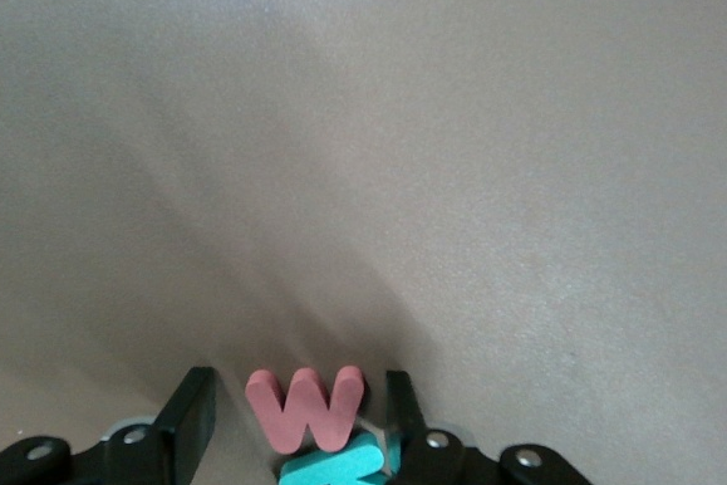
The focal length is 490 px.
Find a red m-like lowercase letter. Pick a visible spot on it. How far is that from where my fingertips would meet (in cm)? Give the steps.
Where the fingertips would meet: at (298, 406), depth ~ 16.4 cm
Red m-like lowercase letter: at (304, 406), depth ~ 14.6 cm
Ahead = object depth - fingertip depth = 14.6 - 16.4 = -1.8 cm
Right of the fingertips ~ 0.3 cm
Down from the fingertips ~ -0.7 cm
Straight-line distance = sqrt(ahead**2 + right**2 + down**2) = sqrt((-1.8)**2 + 0.3**2 + (-0.7)**2) = 2.0 cm
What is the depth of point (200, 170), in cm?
14.5
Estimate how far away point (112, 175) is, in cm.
14.5
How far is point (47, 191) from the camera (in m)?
0.146
